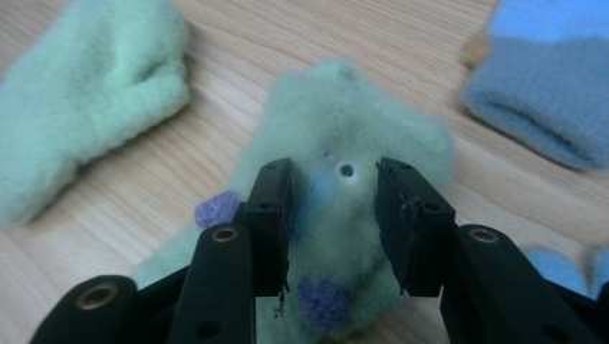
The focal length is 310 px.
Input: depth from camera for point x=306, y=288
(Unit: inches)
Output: ~3.3 in
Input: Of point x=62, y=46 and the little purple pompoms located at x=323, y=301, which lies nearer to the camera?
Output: The little purple pompoms located at x=323, y=301
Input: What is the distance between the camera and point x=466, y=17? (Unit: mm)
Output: ~158 mm
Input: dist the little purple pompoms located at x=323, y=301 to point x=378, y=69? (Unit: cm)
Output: ~10.9 cm
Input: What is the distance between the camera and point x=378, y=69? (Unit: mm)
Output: ~147 mm
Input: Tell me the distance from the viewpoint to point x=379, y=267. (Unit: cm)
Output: ~8.7 cm
